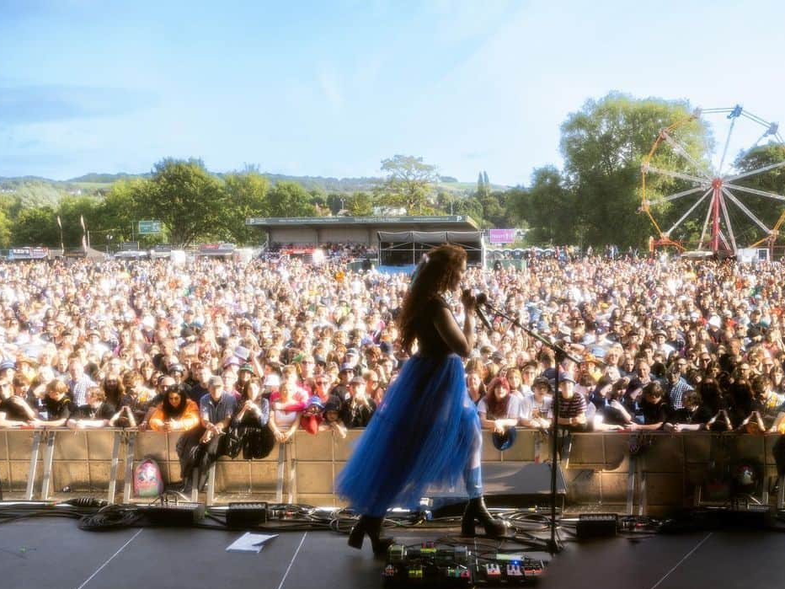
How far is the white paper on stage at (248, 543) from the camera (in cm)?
344.3
